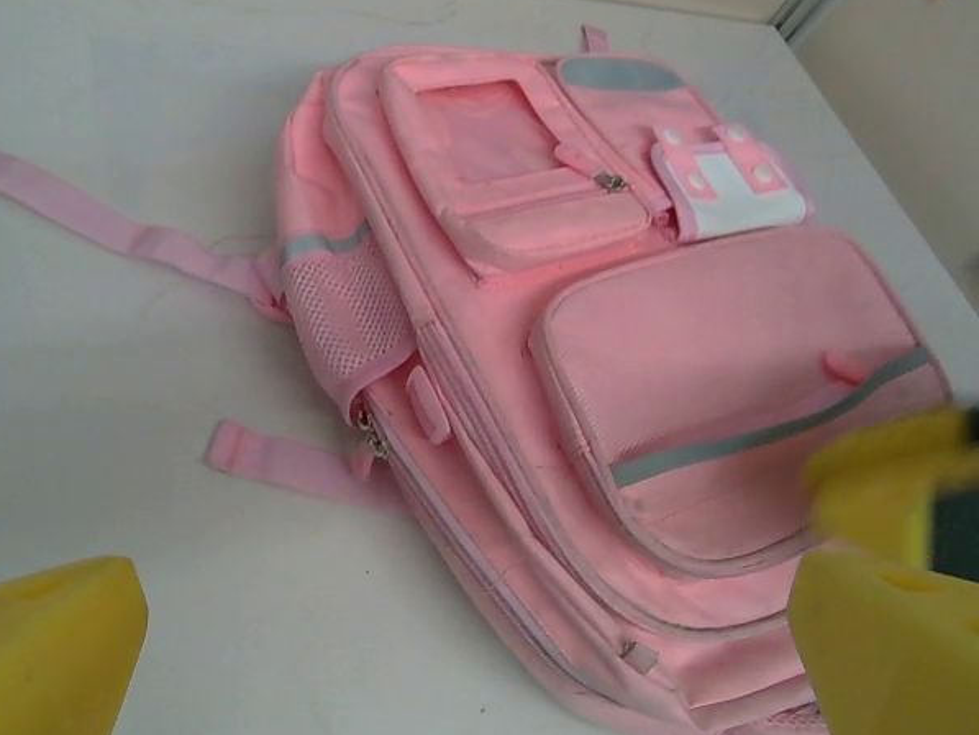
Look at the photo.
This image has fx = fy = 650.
1. How far forward of the tool tip is the strap seen at (287, 463), along the tool axis? A rough figure will do.
0.21 m
2. Q: lateral offset of the strap seen at (287, 463) from the end effector's fingertips. A rough figure will do.
Left 0.09 m
3. Along the gripper's forward direction, how far do the fingertips have left to the bag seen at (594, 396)? A rough figure will do.
0.18 m
4. Determine the left-right offset of the bag from the fingertips. A rough figure will do.
Right 0.06 m
